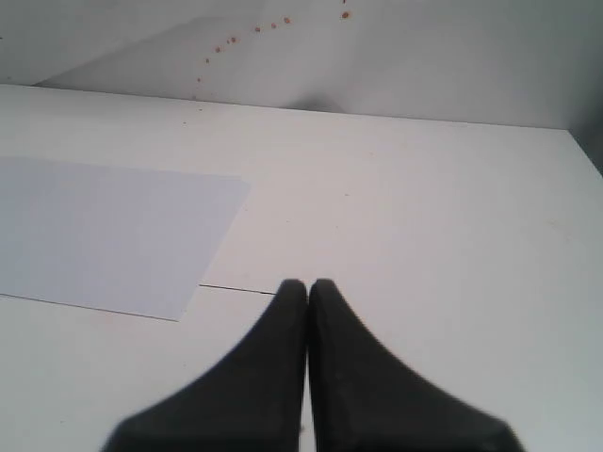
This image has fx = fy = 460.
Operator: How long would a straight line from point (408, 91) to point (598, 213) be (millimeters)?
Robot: 293
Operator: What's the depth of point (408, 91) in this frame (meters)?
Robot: 0.669
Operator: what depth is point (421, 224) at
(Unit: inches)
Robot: 18.2
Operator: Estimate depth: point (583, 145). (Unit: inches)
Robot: 26.8
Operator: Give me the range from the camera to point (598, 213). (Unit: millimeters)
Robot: 492
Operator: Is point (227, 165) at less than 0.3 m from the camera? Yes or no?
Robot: no
